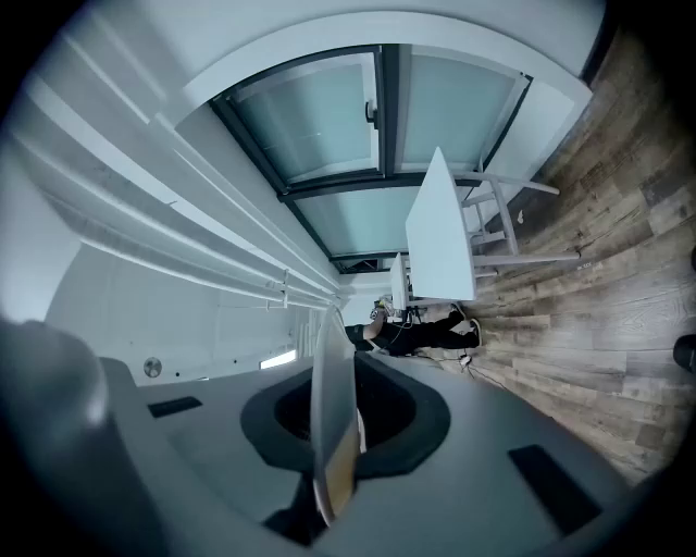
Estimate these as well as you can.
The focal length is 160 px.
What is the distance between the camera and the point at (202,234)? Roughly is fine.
74 centimetres
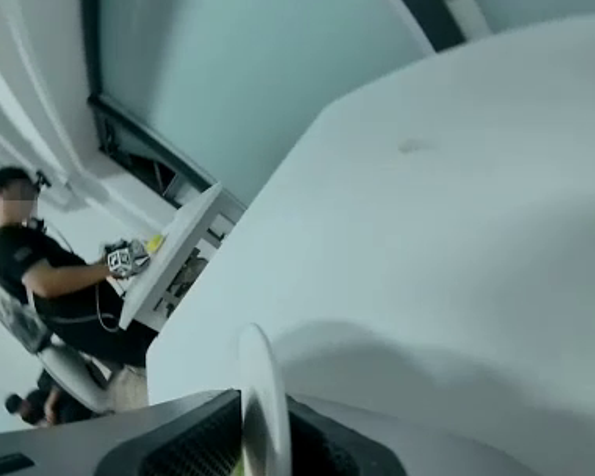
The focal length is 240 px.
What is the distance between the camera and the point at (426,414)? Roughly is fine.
7 centimetres
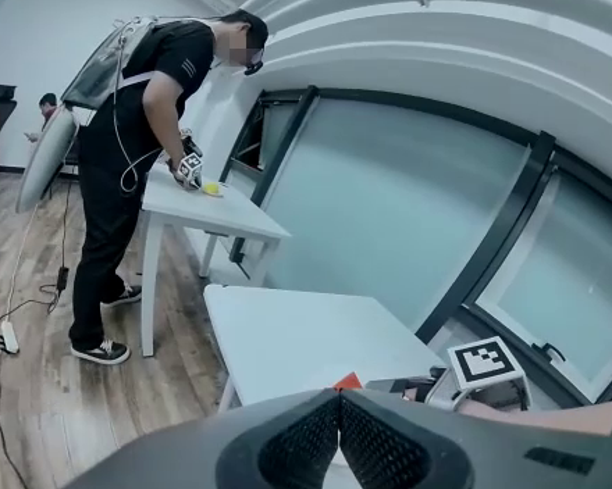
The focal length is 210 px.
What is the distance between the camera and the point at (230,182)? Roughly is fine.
236 centimetres
